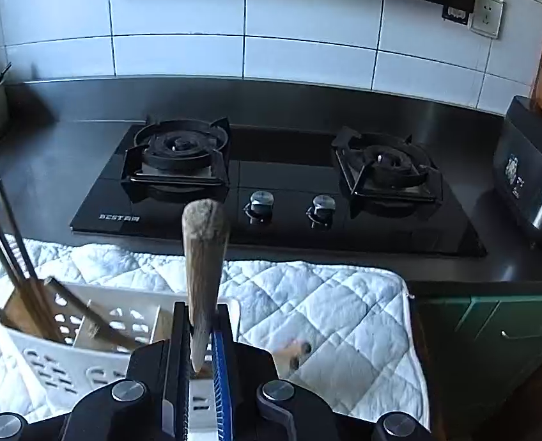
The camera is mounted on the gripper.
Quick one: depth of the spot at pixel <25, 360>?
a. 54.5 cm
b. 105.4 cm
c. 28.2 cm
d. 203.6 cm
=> c. 28.2 cm
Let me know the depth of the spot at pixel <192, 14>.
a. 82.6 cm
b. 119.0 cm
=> a. 82.6 cm
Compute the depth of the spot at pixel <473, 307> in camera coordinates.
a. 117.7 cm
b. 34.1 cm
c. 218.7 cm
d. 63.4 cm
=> d. 63.4 cm
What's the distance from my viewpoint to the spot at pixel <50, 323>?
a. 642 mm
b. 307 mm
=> b. 307 mm
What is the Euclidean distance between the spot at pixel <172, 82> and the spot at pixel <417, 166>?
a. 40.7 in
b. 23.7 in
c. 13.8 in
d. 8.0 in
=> b. 23.7 in
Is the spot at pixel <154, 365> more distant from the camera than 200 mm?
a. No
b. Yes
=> a. No
